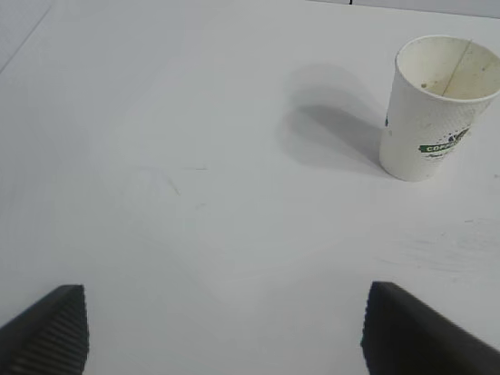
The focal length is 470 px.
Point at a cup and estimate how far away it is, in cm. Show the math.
Position in the image: (449, 77)
Opposite edges: (394, 75), (465, 133)
Apparent size = sqrt((465 - 394)**2 + (133 - 75)**2) = 92 px
True size ~ 8.0 cm
Distance = focal length * true size / apparent size = 470 * 8.0 / 92 = 40.9 cm
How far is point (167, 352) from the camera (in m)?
0.370
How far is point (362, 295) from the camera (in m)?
0.399
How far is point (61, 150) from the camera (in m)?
0.501
